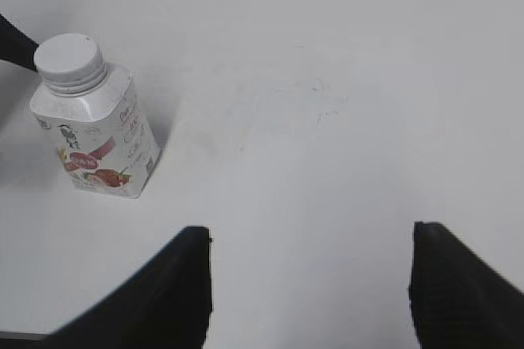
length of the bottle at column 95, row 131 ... 13.3 centimetres
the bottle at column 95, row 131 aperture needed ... 6.3 centimetres
